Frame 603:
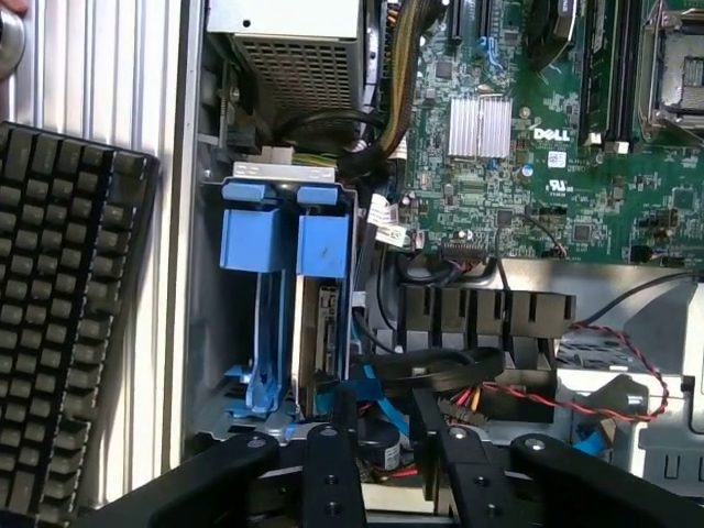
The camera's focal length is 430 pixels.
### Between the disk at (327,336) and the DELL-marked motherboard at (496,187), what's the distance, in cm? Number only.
19.7

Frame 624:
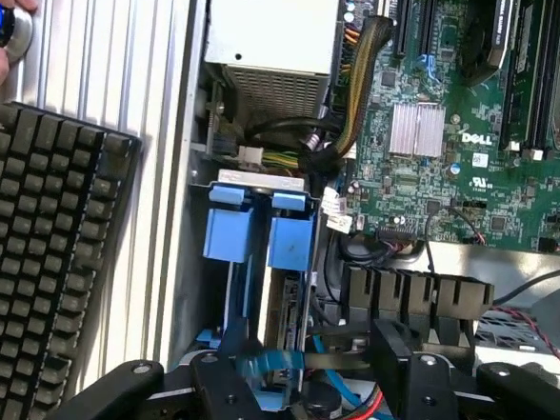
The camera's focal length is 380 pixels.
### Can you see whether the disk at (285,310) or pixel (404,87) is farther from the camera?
pixel (404,87)

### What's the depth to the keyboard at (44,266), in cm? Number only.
33.3

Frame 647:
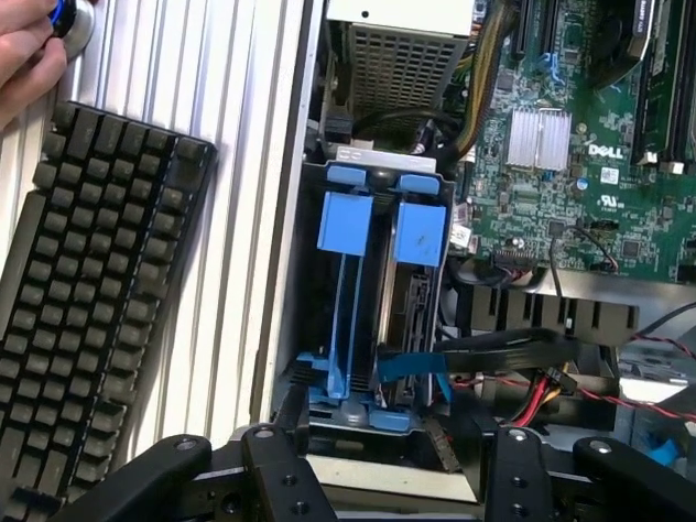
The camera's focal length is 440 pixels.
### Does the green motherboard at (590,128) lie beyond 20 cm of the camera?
Yes.

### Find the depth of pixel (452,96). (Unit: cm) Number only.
33.0

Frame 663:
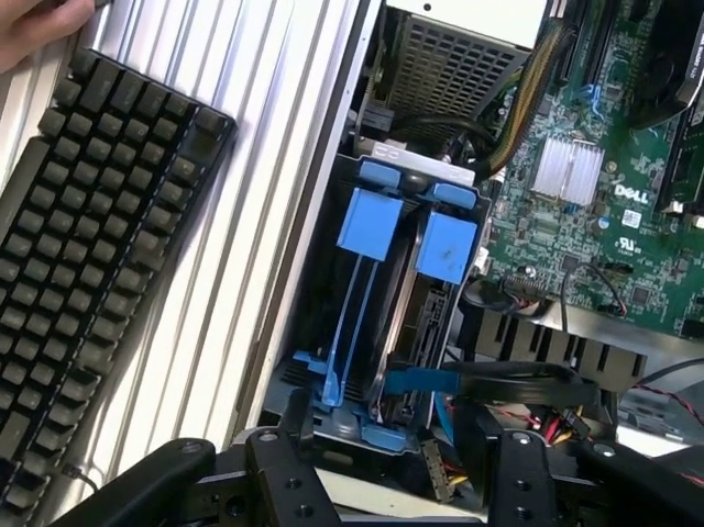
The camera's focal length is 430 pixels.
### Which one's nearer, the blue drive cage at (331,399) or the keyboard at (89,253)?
blue drive cage

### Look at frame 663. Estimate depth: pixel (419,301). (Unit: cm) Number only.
18.8

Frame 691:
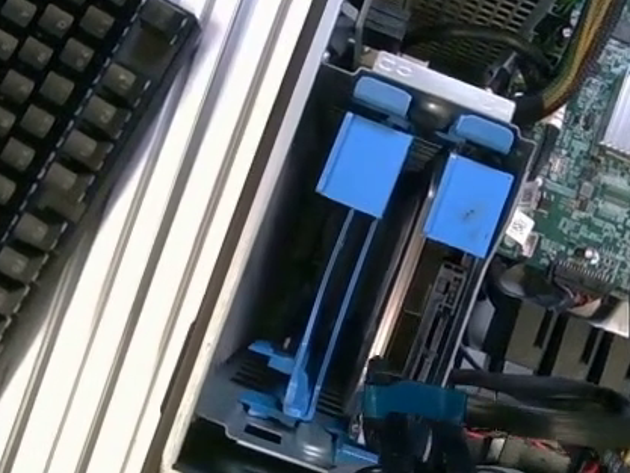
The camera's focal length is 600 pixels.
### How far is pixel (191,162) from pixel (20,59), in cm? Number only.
9.6

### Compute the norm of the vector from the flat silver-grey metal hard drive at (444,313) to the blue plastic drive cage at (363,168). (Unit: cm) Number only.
5.2

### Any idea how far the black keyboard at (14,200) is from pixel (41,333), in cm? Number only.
7.9

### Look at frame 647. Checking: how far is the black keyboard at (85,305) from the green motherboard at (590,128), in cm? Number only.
40.8

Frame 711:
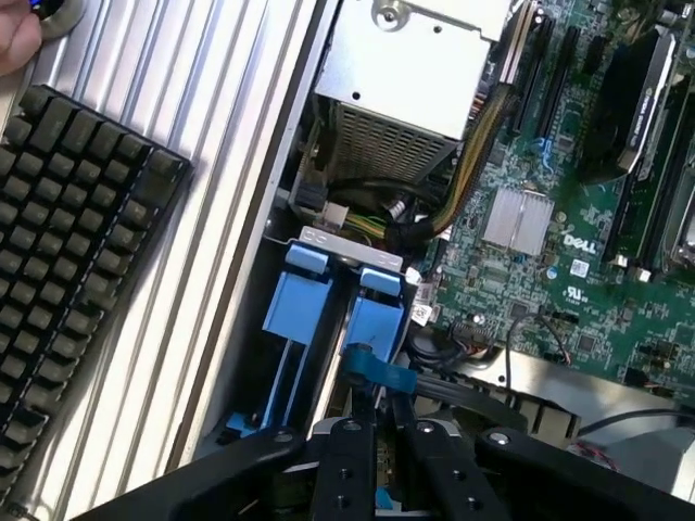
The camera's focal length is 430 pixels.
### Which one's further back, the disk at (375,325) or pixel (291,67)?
pixel (291,67)

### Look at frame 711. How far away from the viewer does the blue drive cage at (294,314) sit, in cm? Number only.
18.0

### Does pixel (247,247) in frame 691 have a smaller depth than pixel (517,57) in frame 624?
Yes.

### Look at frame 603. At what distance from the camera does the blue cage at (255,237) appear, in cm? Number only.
19.0

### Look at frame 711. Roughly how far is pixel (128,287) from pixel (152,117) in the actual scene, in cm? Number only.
13.5

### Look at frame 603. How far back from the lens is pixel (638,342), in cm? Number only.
28.1

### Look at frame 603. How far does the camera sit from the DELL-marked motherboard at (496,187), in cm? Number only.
32.3

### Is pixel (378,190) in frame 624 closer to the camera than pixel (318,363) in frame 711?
No.

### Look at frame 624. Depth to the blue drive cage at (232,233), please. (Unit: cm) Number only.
19.7

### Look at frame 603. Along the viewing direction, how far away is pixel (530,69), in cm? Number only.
31.9

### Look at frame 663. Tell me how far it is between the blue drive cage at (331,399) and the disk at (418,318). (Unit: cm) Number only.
5.5

